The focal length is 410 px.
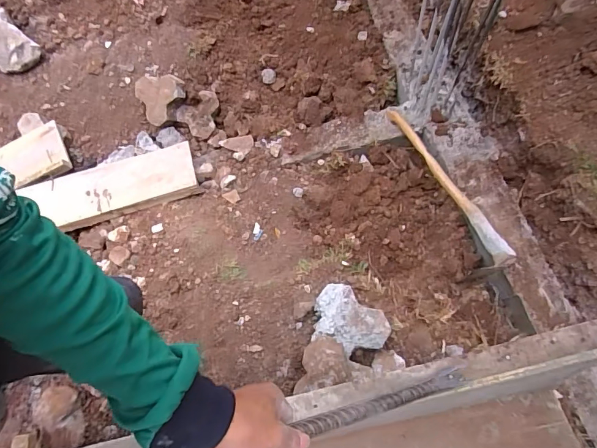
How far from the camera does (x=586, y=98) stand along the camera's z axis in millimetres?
1327

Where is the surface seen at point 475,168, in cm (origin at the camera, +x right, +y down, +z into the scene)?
(66.1, -20.7, 155.5)

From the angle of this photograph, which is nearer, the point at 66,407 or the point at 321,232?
the point at 66,407

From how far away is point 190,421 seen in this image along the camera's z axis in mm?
330

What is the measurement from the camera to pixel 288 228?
4.989 ft

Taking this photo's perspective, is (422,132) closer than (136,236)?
No

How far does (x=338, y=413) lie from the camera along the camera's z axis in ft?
1.544

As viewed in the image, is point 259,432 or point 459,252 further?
point 459,252

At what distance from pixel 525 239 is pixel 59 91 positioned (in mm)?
1925

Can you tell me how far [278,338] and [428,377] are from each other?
0.605 meters

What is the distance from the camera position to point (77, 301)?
307 millimetres

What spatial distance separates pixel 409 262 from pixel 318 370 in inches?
26.07

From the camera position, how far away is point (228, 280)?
129.0cm

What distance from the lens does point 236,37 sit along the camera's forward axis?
1823 mm

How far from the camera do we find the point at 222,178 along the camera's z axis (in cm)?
160.3

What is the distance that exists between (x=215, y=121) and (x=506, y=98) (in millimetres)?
1137

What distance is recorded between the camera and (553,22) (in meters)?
1.422

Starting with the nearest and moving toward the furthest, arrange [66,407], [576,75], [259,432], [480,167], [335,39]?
[259,432]
[66,407]
[576,75]
[480,167]
[335,39]

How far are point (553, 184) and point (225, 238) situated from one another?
3.647ft

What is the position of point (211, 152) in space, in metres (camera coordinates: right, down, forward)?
(-0.360, -0.298, 1.701)

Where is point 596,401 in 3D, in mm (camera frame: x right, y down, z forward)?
(884, 525, 1266)

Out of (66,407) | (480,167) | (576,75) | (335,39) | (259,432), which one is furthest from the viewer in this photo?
(335,39)

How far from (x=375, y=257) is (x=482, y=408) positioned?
2.289ft
